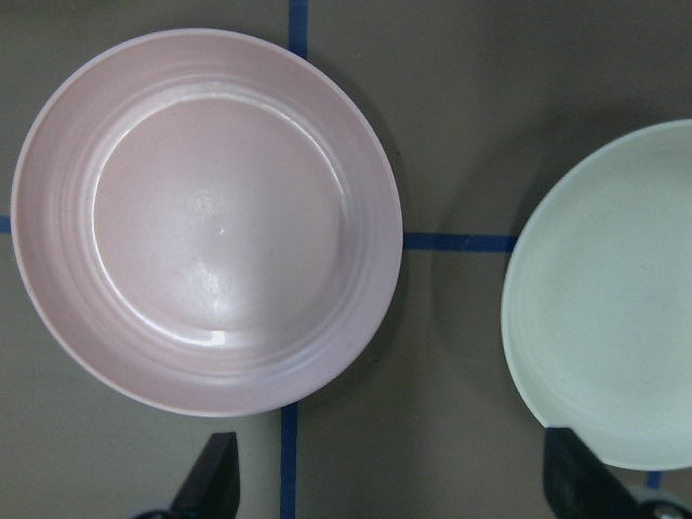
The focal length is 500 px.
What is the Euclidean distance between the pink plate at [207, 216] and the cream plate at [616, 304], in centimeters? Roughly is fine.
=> 24 cm.
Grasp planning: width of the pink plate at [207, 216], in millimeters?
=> 205 mm.
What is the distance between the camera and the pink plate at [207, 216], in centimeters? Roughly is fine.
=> 28 cm.
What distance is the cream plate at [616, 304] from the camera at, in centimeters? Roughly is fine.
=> 30 cm.
